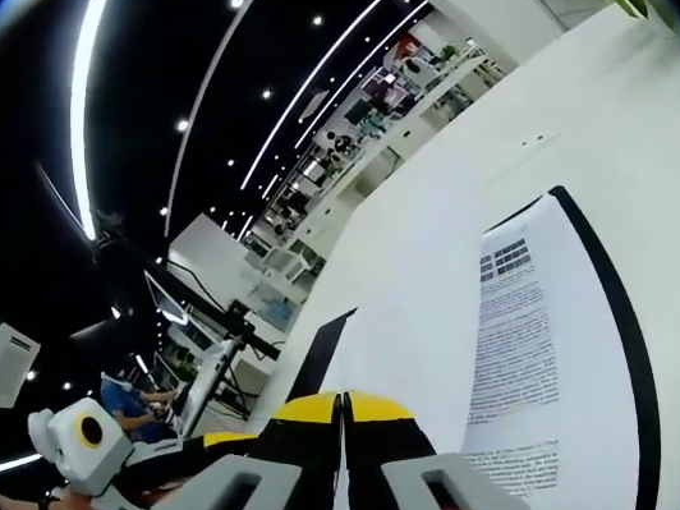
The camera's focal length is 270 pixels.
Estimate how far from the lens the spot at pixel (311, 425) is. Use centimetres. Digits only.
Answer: 7.5
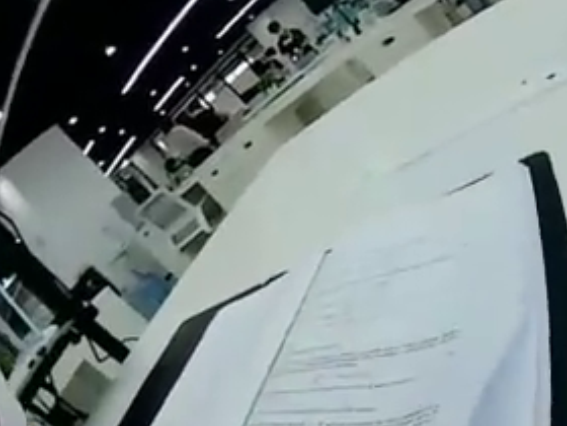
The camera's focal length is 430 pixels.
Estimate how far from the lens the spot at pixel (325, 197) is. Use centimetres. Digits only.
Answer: 53.5
